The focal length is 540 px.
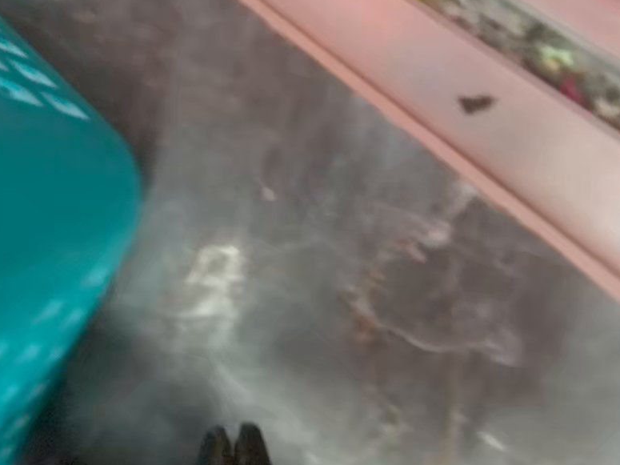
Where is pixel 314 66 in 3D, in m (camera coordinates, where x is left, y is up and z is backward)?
(0.000, 0.029, -0.098)

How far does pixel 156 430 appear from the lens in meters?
0.127

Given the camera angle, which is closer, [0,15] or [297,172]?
[297,172]

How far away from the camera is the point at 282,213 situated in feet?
0.347

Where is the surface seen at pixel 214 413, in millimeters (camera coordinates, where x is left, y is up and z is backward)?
(22, -36, -120)

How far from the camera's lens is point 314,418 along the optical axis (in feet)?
0.365

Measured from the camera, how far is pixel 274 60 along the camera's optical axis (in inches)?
3.96

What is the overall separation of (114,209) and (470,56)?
2.97 inches

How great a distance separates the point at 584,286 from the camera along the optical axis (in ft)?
0.294

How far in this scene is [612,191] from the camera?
0.330 ft

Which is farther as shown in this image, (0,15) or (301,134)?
(0,15)

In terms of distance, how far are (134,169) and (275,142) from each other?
0.108ft

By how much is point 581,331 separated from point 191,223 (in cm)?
7.1

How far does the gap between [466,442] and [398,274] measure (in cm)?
2.8

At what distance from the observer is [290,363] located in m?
0.111

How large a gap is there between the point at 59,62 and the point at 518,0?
3.98 inches

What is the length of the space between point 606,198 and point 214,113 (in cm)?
7.2

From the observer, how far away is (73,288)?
3.90 inches

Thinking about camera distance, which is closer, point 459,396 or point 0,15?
point 459,396

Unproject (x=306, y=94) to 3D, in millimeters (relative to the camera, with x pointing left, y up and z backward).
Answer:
(1, 25, -100)

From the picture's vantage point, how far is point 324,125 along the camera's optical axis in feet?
0.327
